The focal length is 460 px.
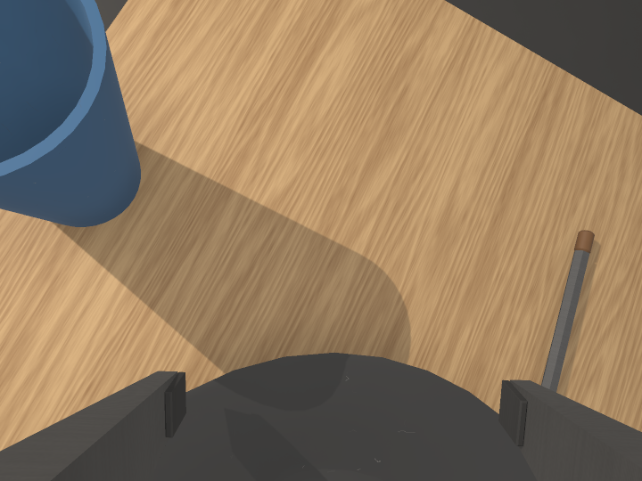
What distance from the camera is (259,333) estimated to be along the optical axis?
20.4cm

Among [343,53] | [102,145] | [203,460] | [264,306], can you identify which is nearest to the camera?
[102,145]

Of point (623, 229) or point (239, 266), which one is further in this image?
point (623, 229)

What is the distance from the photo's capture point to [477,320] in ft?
0.734

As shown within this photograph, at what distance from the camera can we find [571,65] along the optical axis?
0.260 metres

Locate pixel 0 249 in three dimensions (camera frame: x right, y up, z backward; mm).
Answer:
(-133, -4, -190)

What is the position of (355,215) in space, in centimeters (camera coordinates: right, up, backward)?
(1.7, 1.2, -22.1)

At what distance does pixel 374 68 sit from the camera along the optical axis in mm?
236

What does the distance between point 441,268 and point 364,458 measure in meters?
0.094

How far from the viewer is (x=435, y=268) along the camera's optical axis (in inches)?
8.82

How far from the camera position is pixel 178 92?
21.5 cm

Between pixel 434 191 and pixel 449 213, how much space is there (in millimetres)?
14

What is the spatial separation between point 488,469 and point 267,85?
20.2cm

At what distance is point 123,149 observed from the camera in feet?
0.505

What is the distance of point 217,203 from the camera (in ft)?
0.688

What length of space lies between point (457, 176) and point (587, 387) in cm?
12.3
